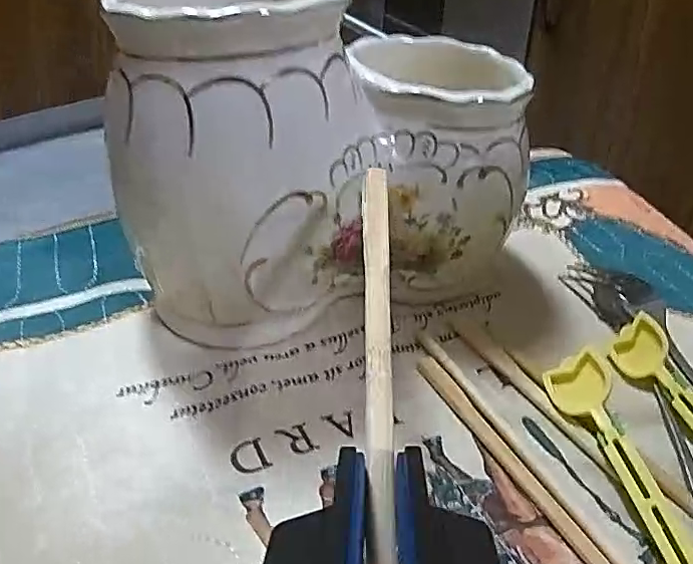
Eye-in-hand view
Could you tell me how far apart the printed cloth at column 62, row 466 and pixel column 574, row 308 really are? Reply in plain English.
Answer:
They're about 8.9 inches apart.
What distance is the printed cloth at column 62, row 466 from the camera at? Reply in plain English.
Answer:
It's 7.4 inches away.
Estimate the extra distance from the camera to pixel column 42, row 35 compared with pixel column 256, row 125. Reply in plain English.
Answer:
Pixel column 42, row 35 sits 46.1 inches further back.
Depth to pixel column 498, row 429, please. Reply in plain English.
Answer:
The depth is 8.4 inches.
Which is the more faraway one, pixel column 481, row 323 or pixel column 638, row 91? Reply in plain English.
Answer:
I'd go with pixel column 638, row 91.
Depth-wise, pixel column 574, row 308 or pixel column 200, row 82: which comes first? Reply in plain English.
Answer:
The nearer one is pixel column 200, row 82.
